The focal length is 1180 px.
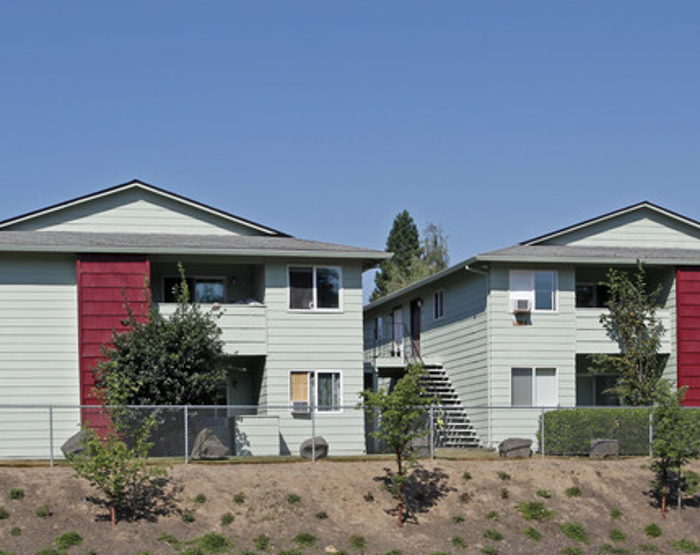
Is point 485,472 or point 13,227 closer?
point 485,472

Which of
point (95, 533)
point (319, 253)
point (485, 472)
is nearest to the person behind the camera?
point (95, 533)

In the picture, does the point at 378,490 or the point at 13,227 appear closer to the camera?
the point at 378,490

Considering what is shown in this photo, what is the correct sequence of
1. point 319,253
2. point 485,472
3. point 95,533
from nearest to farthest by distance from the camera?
point 95,533
point 485,472
point 319,253

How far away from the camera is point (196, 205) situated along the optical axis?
35873 millimetres

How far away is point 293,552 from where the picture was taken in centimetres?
2384

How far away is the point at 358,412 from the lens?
33967mm

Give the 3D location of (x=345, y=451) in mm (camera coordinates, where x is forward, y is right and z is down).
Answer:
(33911, -115, 5008)

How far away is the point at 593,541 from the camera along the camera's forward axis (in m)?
25.6

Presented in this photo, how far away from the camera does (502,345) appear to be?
3565 cm

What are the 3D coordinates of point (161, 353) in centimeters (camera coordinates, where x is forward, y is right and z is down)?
(3104, -493, 201)

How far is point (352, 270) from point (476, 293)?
481cm

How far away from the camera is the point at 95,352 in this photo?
3251 cm

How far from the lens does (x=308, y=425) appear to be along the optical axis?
33.5m

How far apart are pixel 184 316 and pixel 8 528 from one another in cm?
945

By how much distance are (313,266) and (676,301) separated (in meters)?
11.4

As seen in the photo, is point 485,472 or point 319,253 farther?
point 319,253

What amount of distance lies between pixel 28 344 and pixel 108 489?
9422 millimetres

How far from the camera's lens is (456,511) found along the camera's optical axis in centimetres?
2654

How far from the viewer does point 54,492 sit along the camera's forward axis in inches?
1002

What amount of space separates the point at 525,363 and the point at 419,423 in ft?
22.0

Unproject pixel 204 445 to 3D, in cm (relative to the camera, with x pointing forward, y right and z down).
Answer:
(2891, -356, 410)

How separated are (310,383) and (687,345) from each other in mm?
11804
